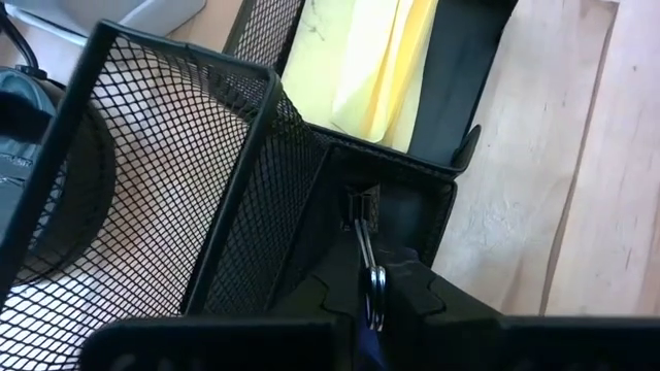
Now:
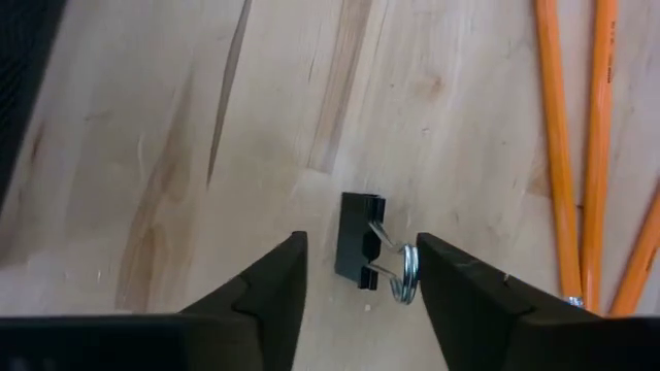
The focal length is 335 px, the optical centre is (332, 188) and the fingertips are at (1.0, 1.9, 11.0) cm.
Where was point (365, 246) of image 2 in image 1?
out of view
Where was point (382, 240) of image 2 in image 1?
out of view
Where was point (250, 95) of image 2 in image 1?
[571, 280]
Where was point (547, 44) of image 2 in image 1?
out of view
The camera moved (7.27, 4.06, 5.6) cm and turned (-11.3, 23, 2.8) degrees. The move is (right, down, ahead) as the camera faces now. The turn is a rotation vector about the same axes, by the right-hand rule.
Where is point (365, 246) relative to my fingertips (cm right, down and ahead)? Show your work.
In image 1: out of view, so can't triangulate
Depth by eye ≈ 11.9 cm
Right of the camera = (x − centre x) × depth ÷ focal length = (365 − 332) × 11.9 ÷ 335 = 1.2 cm
Down from the camera = (y − centre y) × depth ÷ focal length = (246 − 188) × 11.9 ÷ 335 = 2.1 cm
Offset = (right, down, depth) − fingertips = (1.2, 2.1, 11.9) − (1.0, 1.9, 11.0) = (0.2, 0.2, 0.9) cm
Is that point where the fingertips would close? maybe
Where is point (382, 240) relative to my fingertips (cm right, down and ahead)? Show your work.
In image 1: out of view, so can't triangulate
Depth by eye ≈ 11.8 cm
Right of the camera = (x − centre x) × depth ÷ focal length = (382 − 332) × 11.8 ÷ 335 = 1.8 cm
Down from the camera = (y − centre y) × depth ÷ focal length = (240 − 188) × 11.8 ÷ 335 = 1.8 cm
Offset = (right, down, depth) − fingertips = (1.8, 1.8, 11.8) − (1.0, 1.9, 11.0) = (0.8, -0.1, 0.8) cm
Is that point where the fingertips would close? maybe
